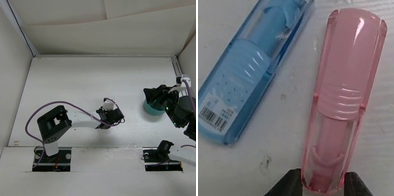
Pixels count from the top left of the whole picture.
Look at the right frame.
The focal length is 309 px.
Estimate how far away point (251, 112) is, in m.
0.145
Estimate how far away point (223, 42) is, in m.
0.150
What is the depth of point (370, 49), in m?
0.135
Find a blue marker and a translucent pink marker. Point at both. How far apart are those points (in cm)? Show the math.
Blue marker: at (251, 61), depth ≈ 13.8 cm
Translucent pink marker: at (340, 100), depth ≈ 13.6 cm
Offset in the image plane ≈ 4.4 cm
Depth offset = 13.8 − 13.6 = 0.2 cm
Straight-line distance = √(offset in the image plane² + depth offset²) = √(4.4² + 0.2²) = 4.4 cm
